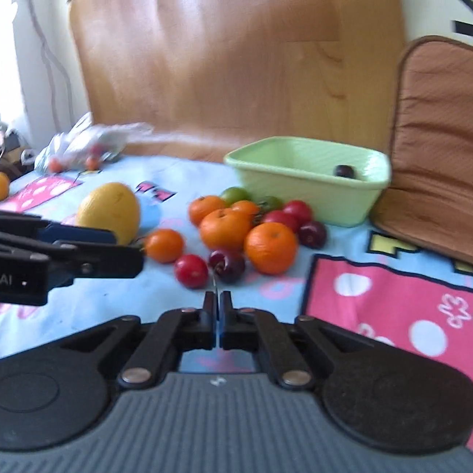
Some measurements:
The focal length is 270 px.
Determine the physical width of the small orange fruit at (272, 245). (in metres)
0.037 metres
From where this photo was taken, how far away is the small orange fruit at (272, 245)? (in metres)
0.186 metres
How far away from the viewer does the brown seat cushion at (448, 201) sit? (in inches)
9.6 inches
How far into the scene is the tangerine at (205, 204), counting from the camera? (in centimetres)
24.8 centimetres
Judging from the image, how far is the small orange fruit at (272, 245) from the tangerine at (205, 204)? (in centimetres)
8.6 centimetres
